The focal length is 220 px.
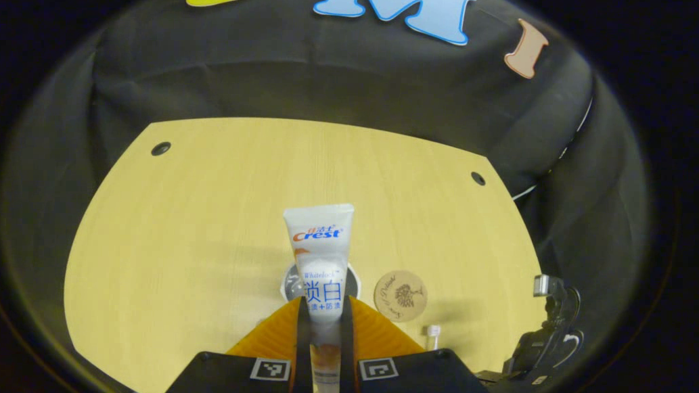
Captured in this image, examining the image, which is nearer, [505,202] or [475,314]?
[475,314]

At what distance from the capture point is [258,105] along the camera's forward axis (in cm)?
56.7

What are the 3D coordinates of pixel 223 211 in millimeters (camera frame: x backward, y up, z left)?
(-313, -26, 209)

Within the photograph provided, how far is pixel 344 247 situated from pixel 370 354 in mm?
65

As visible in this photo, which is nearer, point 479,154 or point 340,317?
point 340,317

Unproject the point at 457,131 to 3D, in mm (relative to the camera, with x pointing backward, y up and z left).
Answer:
(-610, 243, -358)

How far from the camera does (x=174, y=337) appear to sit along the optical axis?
143 millimetres

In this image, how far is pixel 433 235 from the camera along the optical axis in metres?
0.361

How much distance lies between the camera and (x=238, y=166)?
0.396m

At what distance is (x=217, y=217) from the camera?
0.301m

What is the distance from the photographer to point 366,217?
14.16 inches

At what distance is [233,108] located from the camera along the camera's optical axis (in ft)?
1.831

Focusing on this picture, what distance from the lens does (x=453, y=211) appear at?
0.425 metres

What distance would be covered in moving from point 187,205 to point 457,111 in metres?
0.737

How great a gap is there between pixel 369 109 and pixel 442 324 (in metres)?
0.630

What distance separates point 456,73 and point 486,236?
0.487 meters

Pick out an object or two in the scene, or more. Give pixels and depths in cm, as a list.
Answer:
- desktop (176, 235): 25.6 cm

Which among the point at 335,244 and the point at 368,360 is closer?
the point at 368,360
